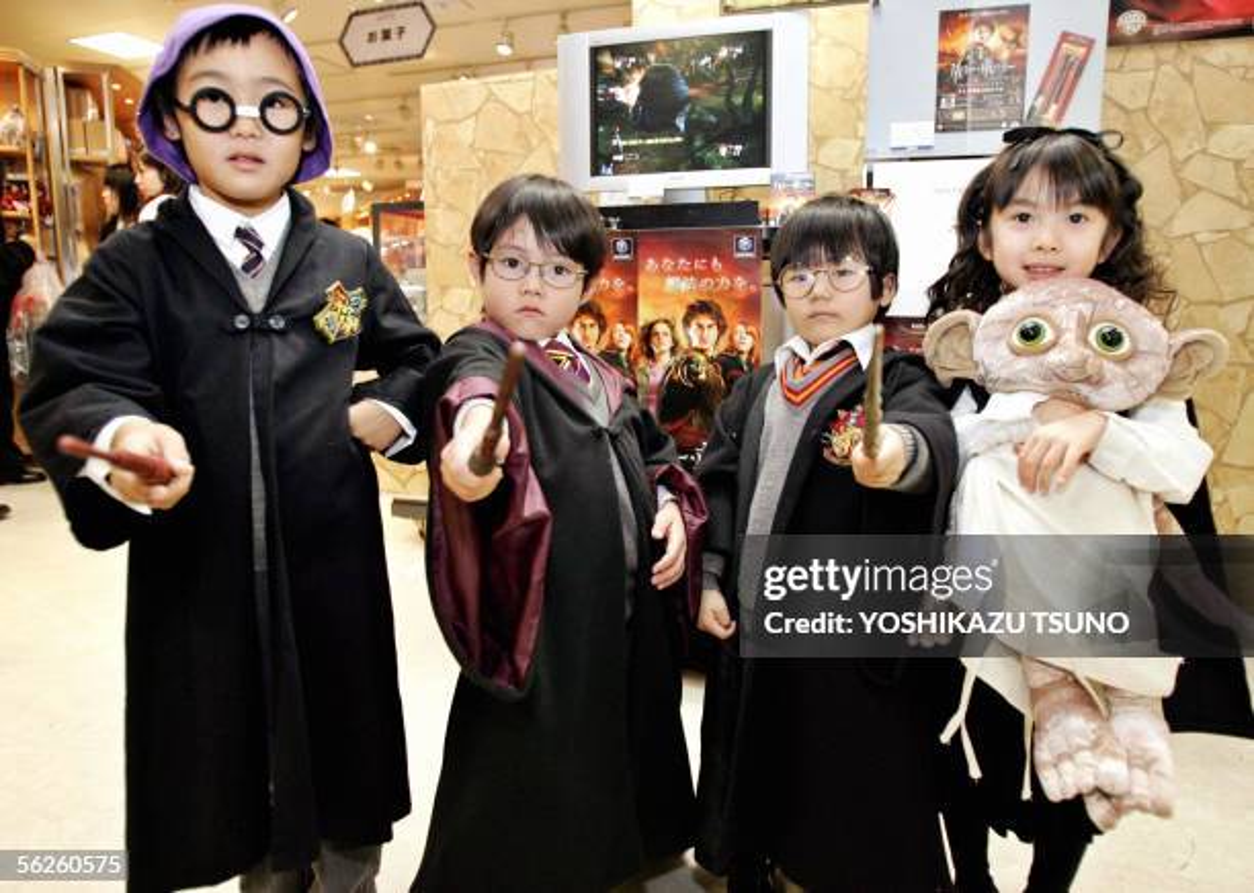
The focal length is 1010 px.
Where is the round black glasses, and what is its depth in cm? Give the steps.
Pixel: (228, 111)
Edges: (175, 103), (312, 113)
Size in pixels = sqrt((312 - 175)**2 + (113 - 103)**2) = 137 px
True size ~ 13.6 cm
Depth = focal length * true size / size in pixels = 1010 * 13.6 / 137 = 100.3 cm
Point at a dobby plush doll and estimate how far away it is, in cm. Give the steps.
Pixel: (1080, 504)
Edges: (1064, 279), (1105, 828)
Size in pixels = sqrt((1105 - 1064)**2 + (828 - 279)**2) = 551 px
True size ~ 52.8 cm
Depth = focal length * true size / size in pixels = 1010 * 52.8 / 551 = 96.8 cm
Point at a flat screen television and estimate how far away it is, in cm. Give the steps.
Pixel: (685, 103)
Edges: (562, 121), (808, 87)
Size in pixels = sqrt((808 - 562)**2 + (121 - 87)**2) = 248 px
True size ~ 48.0 cm
Depth = focal length * true size / size in pixels = 1010 * 48.0 / 248 = 195.5 cm
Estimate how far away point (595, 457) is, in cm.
108.8
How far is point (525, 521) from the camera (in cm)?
99.3
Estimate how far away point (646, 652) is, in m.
1.147
